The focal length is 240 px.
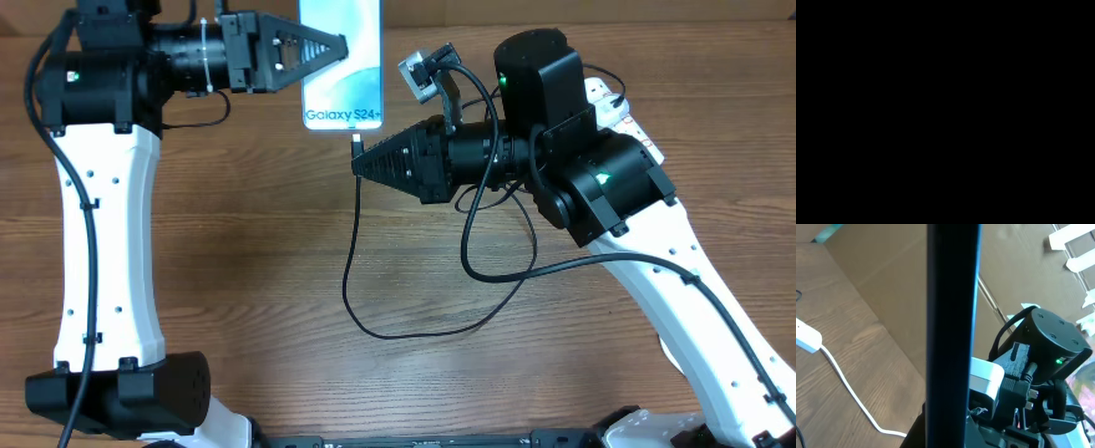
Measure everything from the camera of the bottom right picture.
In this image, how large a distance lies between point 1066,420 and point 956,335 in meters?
0.286

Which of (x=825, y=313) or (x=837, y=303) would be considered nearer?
(x=825, y=313)

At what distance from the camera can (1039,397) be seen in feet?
0.910

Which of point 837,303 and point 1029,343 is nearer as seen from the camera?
point 1029,343

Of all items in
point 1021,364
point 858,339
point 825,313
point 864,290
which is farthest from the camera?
point 864,290

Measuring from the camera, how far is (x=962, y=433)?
0.196 ft

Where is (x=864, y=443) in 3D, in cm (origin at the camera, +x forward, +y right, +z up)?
(62.9, -21.6, -28.8)

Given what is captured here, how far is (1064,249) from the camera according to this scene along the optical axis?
2.843 ft

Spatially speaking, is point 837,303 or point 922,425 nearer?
point 922,425

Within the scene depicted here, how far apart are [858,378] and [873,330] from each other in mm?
260

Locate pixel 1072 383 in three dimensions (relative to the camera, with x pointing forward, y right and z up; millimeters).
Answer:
(1042, 537, -201)

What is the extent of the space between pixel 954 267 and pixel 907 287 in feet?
3.120

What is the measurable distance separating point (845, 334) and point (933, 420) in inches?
31.58

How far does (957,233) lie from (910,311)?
971 mm

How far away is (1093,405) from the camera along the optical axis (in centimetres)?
107.2

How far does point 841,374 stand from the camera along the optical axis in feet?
2.213

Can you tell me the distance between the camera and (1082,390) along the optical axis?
1.051 meters

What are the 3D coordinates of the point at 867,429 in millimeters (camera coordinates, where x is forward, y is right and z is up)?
(662, -219, -262)

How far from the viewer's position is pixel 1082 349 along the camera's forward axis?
0.223 meters

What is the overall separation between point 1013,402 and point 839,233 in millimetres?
1003

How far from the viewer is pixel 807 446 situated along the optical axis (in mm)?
495

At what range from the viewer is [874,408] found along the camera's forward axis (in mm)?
727

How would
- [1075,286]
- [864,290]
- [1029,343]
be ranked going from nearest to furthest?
[1029,343] < [1075,286] < [864,290]
